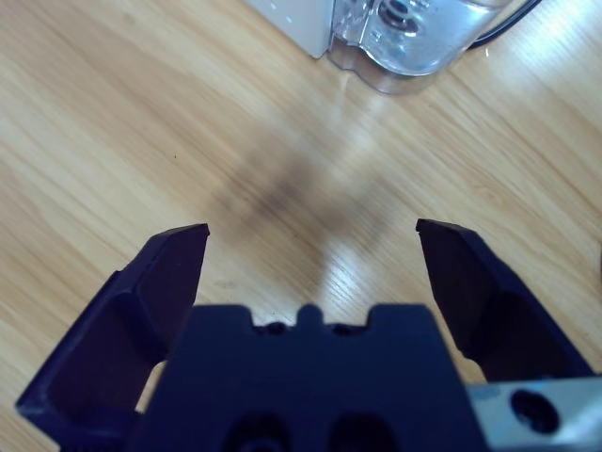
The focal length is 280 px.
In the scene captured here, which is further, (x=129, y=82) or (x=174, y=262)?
(x=129, y=82)

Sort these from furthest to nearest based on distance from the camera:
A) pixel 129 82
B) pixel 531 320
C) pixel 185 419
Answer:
1. pixel 129 82
2. pixel 531 320
3. pixel 185 419

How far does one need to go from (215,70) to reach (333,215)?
122mm

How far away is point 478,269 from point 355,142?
0.128 metres

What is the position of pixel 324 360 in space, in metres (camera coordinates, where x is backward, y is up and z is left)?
(-0.047, -0.020, -0.003)

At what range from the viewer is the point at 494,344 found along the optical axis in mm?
79

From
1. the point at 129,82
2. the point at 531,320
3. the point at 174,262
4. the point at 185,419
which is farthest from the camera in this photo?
the point at 129,82

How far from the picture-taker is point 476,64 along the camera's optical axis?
0.598ft

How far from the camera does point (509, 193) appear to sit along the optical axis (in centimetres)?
18.9

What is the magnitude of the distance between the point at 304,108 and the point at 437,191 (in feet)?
0.344

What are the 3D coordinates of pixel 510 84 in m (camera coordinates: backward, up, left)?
(-0.183, 0.103, -0.134)

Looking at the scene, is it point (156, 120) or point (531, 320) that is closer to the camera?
point (531, 320)

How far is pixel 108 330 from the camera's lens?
0.219ft

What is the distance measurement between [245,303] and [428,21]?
7.23 inches

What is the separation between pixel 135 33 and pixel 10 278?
188 millimetres

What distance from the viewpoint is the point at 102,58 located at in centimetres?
18.0

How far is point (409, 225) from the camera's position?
0.190 meters

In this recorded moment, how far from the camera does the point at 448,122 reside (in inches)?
7.29

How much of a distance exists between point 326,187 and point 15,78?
226 mm

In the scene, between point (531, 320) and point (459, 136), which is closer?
point (531, 320)

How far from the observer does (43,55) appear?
0.179 meters

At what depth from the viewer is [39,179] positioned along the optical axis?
185mm

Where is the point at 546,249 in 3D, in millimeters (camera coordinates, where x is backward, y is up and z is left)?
(-192, -7, -164)
